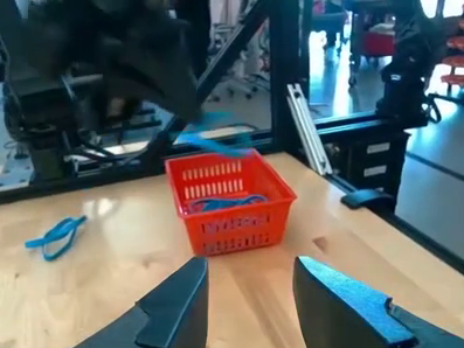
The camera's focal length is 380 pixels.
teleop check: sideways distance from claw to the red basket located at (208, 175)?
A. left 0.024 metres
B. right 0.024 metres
A
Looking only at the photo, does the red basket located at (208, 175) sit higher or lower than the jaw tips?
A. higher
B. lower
A
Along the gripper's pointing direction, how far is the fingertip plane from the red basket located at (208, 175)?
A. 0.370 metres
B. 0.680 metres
A
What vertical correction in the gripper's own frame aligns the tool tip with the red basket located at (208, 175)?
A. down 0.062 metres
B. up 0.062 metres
A
